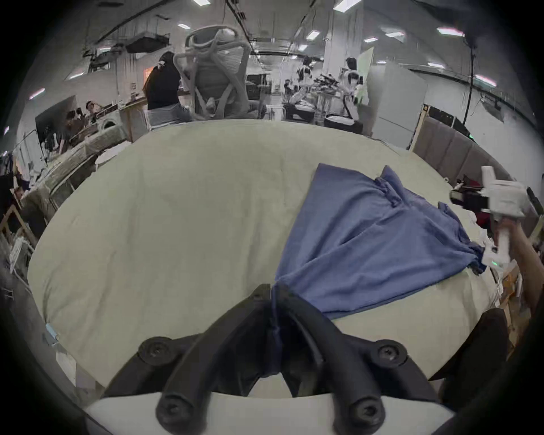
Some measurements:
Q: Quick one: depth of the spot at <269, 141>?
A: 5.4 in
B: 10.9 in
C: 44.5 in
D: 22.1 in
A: D
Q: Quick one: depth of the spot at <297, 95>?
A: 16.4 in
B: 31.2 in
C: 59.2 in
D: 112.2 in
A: D
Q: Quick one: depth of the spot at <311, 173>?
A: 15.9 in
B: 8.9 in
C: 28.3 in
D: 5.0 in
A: A
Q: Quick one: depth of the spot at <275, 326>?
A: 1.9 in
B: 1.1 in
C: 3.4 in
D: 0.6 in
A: C
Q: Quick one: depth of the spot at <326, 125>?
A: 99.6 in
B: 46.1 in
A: A
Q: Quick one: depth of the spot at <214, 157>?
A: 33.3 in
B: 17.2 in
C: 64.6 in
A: B
